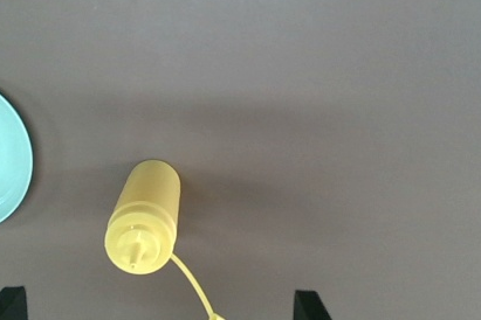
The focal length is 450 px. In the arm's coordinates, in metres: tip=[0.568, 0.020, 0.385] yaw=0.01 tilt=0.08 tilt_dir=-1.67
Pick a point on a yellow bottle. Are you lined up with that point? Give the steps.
Yellow bottle: pixel (141, 232)
Where the gripper would land: (185, 122)
Gap right in the image: about -0.037 m
Gap up in the image: about -0.070 m
Image right, in the arm's axes = (cos(yaw), sin(yaw)) = (cos(0.01), sin(0.01)) = (1.000, 0.010)
Image up, in the arm's axes = (-sin(yaw), cos(yaw)) = (-0.010, 1.000)
Move = gap right * image right + gap up * image up = -0.037 * (1.000, 0.010) + (-0.070) * (-0.010, 1.000) = (-0.036, -0.070) m
Target = tip + move = (0.568, 0.020) + (-0.036, -0.070) = (0.532, -0.050) m
Length of the move = sqrt((-0.036)^2 + (-0.070)^2) = 0.079 m
Lined up (within 0.02 m)? 0.079 >= 0.02, so no
